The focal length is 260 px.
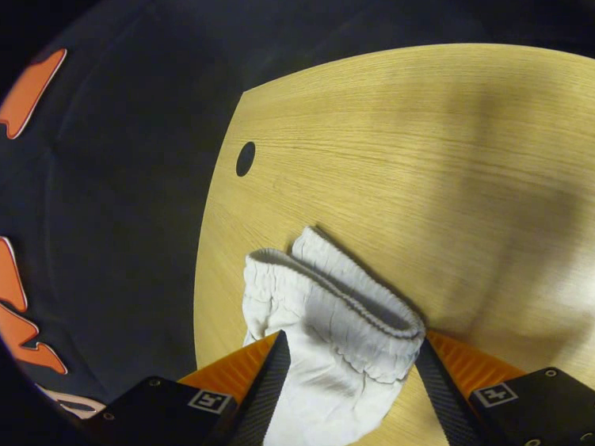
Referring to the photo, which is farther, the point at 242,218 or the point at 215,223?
the point at 215,223

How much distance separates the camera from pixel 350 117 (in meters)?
0.22

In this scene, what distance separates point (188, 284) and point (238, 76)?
1.647 feet

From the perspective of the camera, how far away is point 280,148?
303 mm

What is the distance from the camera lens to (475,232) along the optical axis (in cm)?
12.1

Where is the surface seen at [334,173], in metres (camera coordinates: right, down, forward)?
(0.032, -0.051, 0.221)

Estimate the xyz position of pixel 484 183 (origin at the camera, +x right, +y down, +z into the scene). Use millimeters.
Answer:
(110, -28, 120)

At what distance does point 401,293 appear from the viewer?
0.15 meters

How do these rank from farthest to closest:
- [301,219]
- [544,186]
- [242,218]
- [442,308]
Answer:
[242,218]
[301,219]
[442,308]
[544,186]

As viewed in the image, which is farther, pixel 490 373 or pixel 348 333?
pixel 348 333

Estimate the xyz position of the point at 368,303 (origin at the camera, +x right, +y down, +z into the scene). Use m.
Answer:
(0.046, 0.062, 0.157)

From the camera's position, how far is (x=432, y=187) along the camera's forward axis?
0.486ft

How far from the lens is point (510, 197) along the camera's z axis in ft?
0.35

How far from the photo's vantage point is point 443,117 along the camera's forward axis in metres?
0.14

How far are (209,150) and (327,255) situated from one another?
0.39m

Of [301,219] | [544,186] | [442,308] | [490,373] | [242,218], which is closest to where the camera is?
[490,373]

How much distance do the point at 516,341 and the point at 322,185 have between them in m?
0.21

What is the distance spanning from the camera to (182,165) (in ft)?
1.42

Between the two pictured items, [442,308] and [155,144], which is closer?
[442,308]

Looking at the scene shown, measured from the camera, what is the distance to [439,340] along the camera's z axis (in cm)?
11.0

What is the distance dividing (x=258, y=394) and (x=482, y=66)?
27.0cm

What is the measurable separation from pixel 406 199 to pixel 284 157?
17.2 cm

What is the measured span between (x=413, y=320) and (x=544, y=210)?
108 millimetres
